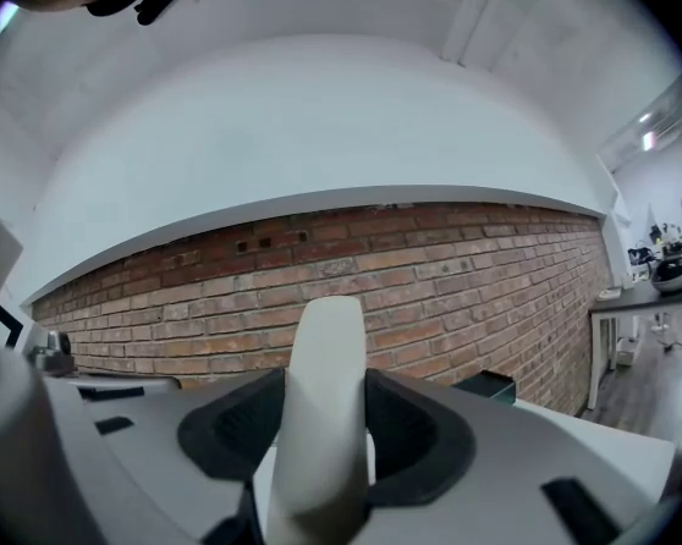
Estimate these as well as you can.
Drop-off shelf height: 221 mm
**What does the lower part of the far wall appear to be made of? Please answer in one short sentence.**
It appears to be made of bricks.

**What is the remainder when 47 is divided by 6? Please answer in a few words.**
The remainder is 5.

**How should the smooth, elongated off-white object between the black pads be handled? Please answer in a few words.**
Grip it firmly but gently.

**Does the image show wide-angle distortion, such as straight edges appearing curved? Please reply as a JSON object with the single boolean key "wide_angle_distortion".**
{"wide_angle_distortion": true}

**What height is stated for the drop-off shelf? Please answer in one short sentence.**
The stated height of the drop-off shelf is 221 mm.

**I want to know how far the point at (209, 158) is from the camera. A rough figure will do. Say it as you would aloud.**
Eighteen inches

